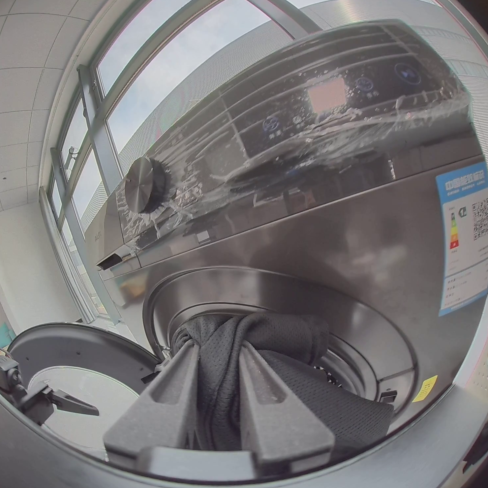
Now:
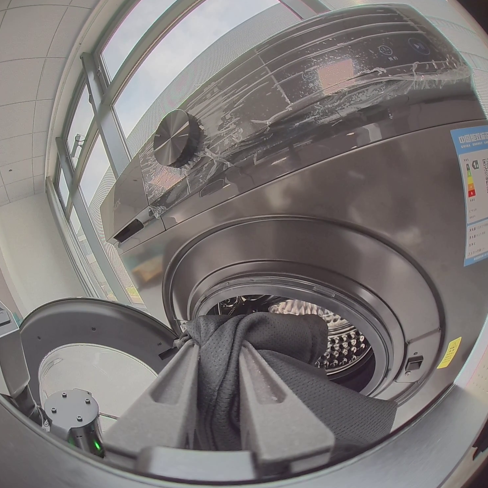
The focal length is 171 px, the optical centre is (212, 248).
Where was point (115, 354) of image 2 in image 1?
[100, 377]
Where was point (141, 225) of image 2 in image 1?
[120, 259]
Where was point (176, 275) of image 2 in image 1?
[155, 306]
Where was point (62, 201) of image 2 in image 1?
[55, 212]
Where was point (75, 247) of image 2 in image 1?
[66, 259]
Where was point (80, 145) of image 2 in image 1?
[74, 157]
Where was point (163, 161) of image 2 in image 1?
[133, 206]
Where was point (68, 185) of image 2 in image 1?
[61, 196]
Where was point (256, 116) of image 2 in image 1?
[214, 171]
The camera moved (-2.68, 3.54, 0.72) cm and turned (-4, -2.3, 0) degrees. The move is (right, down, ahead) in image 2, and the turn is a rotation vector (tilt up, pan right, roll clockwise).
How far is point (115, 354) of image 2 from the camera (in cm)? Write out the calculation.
Match in image 1: (100, 377)
Lens distortion: too large to triangulate
Estimated depth ≈ 27.4 cm
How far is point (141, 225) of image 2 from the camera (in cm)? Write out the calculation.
Match in image 1: (120, 259)
Lens distortion: too large to triangulate
Estimated depth ≈ 26.0 cm
